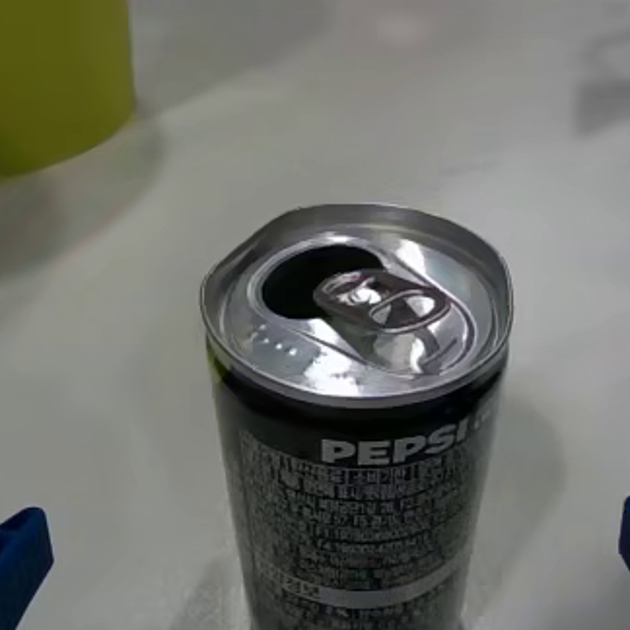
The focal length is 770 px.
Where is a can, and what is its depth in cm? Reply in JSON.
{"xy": [356, 393], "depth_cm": 11.2}
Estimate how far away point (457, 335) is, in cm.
12.2
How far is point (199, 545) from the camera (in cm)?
20.9
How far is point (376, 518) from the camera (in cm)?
12.6
